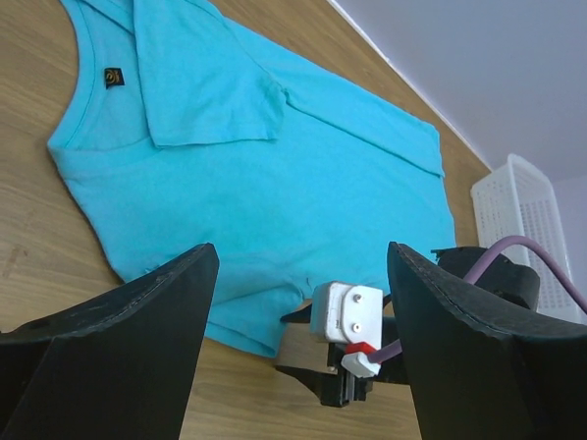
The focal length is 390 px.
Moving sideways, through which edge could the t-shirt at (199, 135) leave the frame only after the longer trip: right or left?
right
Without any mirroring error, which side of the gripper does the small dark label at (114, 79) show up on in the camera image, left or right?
left
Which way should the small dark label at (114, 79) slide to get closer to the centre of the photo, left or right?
right
